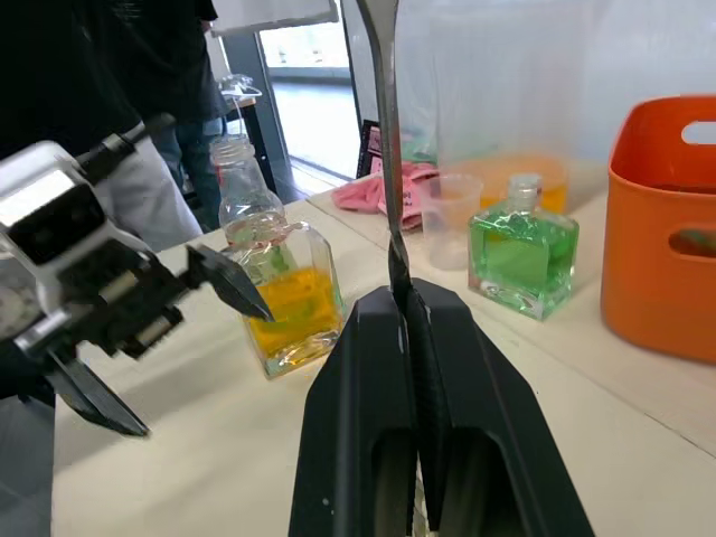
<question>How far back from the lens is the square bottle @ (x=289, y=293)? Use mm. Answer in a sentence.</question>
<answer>The range from the camera to the square bottle @ (x=289, y=293) is 376 mm.</answer>
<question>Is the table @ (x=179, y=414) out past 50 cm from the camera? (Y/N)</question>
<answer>N</answer>
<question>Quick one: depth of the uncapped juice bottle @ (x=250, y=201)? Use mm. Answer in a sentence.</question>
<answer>The distance between the lens and the uncapped juice bottle @ (x=250, y=201) is 404 mm.</answer>
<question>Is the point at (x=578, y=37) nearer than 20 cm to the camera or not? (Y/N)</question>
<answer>N</answer>
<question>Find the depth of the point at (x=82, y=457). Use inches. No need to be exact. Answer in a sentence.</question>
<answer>The point at (x=82, y=457) has a depth from the camera of 14 in.</answer>
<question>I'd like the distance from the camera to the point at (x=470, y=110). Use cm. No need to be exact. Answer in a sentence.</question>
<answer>The camera is separated from the point at (x=470, y=110) by 53 cm.</answer>
